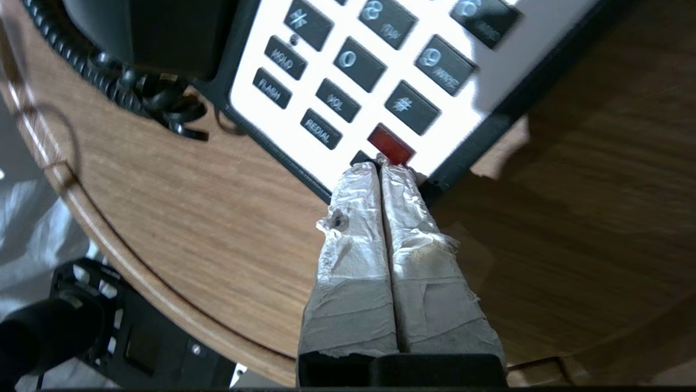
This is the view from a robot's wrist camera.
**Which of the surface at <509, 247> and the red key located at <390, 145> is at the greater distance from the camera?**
the surface at <509, 247>

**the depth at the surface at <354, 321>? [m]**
roughly 0.079 m

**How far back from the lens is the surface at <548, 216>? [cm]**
roughly 13.9 cm

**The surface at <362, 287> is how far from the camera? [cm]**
roughly 8.5 cm

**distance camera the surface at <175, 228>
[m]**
roughly 0.222 m

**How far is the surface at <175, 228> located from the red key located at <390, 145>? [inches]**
roughly 6.3 in

